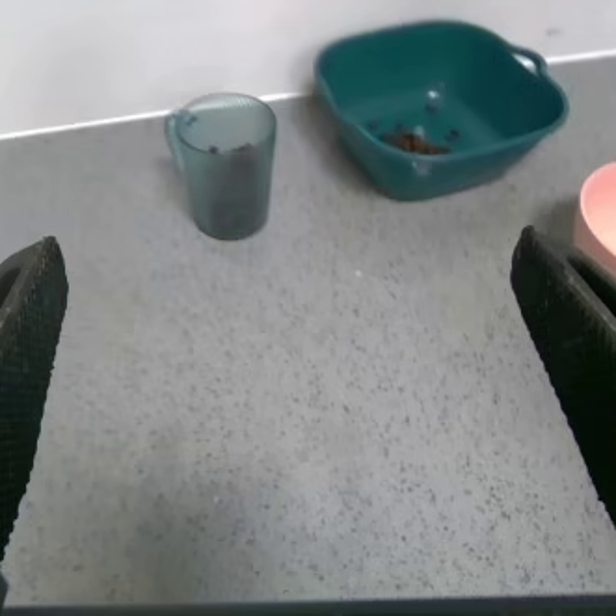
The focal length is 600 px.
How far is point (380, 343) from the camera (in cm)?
48.4
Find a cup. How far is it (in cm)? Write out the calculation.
Pixel: (222, 129)
Endpoints: (220, 93), (220, 239)
Size in the image = 239 - 93 = 146 px
Physical size ≈ 12.9 cm
Depth = focal length * physical size / size in the image = 600 * 12.9 / 146 = 53.0 cm
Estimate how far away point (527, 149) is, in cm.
52.9
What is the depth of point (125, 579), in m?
0.377
